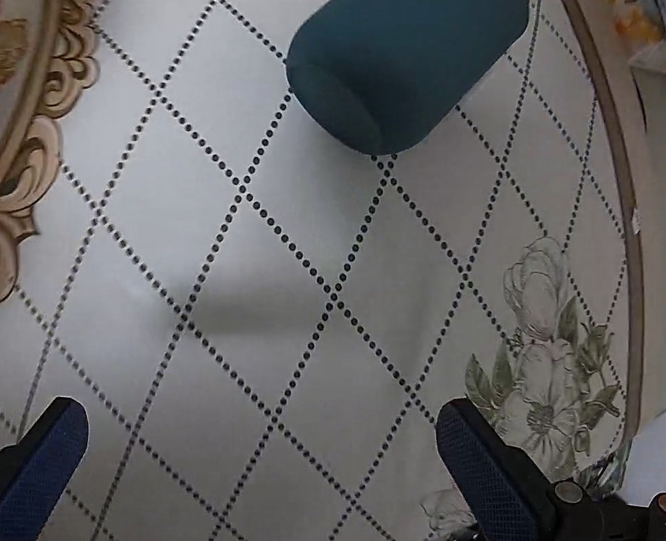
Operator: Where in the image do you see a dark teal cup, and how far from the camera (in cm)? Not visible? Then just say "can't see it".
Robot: 409,43, 17.1 cm
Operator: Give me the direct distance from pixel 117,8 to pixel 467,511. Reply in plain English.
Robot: Looks like 45.0 cm.
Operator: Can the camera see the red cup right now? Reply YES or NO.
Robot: NO.
